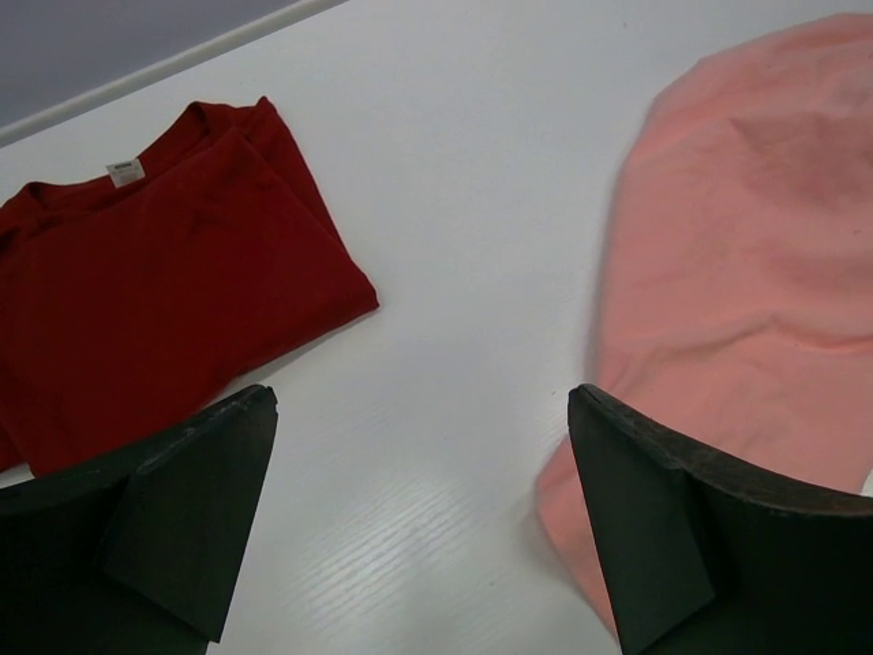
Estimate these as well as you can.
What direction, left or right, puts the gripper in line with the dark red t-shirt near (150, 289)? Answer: left
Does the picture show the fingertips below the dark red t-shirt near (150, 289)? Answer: yes
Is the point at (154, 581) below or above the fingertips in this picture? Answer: below
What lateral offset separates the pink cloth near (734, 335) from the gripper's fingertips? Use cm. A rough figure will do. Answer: 21 right
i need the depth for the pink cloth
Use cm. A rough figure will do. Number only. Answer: 36
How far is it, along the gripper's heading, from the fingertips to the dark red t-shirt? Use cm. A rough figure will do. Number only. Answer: 19
